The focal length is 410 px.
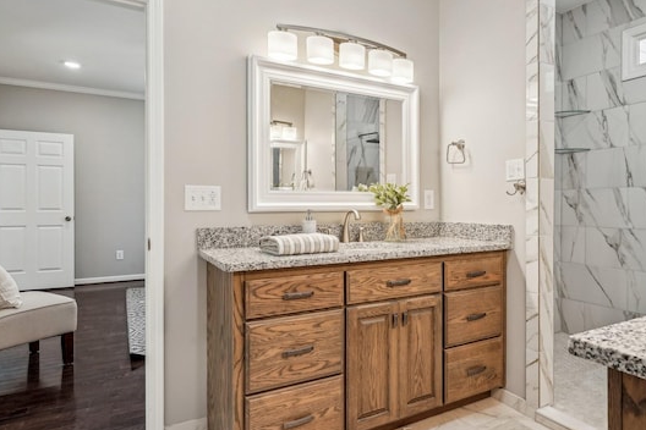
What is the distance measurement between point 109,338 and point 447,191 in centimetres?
295

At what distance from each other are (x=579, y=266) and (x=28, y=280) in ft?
20.1

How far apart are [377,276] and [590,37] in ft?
8.77

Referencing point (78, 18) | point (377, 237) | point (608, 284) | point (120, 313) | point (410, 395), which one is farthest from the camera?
point (120, 313)

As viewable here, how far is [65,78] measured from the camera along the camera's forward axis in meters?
5.24

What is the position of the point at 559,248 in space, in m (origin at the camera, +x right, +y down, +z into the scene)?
(1.94, 0.27, 3.32)

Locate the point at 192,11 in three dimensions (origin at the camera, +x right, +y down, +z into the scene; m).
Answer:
(-0.63, -1.00, 2.03)

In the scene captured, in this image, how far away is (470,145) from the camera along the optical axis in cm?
254

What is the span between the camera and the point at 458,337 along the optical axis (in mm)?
2154

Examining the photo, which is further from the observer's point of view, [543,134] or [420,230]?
[420,230]

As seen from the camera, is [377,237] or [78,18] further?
[78,18]

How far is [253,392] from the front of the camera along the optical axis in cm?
165

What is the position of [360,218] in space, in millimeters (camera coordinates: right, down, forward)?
(223, 17, 2435)

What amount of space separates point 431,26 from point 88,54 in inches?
143

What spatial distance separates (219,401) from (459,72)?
90.7 inches

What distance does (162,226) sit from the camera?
1.98m

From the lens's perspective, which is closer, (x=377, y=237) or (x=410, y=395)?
(x=410, y=395)

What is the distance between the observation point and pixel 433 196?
274 cm

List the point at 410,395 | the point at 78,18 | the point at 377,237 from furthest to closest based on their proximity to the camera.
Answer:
the point at 78,18, the point at 377,237, the point at 410,395

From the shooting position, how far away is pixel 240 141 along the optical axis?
2160 mm

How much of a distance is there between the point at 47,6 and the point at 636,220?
4.74 m

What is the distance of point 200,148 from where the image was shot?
207cm

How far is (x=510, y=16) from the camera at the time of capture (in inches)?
89.3
